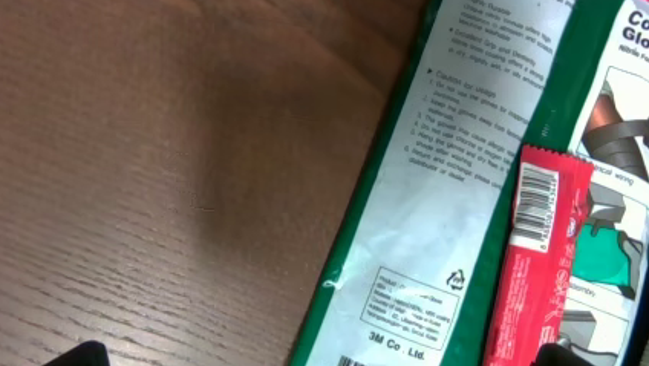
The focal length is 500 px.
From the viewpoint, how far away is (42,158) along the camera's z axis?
0.607ft

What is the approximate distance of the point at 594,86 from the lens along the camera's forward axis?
20.3 centimetres

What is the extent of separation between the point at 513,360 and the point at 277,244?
0.332ft

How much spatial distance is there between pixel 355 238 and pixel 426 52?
78mm

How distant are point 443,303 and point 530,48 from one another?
10.6 cm

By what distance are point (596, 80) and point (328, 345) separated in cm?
15.1

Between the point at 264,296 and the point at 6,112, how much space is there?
119mm

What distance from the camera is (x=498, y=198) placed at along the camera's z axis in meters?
0.195

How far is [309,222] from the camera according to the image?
200 mm

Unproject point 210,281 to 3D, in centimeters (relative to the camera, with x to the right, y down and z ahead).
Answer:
(-4.5, 3.9, 19.4)

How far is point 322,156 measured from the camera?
201 mm

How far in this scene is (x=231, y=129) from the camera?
19.6 centimetres

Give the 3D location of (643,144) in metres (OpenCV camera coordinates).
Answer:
(0.132, -0.016, 0.207)

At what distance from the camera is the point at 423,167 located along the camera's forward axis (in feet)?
0.636

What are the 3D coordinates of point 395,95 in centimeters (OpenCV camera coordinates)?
(2.9, -3.6, 20.6)

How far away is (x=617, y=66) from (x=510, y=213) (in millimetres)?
77

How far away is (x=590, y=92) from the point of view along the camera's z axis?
0.203 m

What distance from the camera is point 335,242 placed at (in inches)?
7.91
